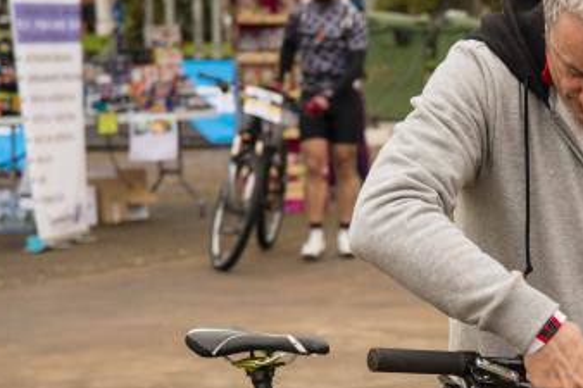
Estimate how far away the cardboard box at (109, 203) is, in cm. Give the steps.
Edges: (109, 176), (109, 225)
Actual span ~ 35.2 cm
Span in the image = 225 - 176 = 49 px
Focal length ~ 2140 px
Depth = focal length * actual span / span in the image = 2140 * 35.2 / 49 = 1537.3 cm
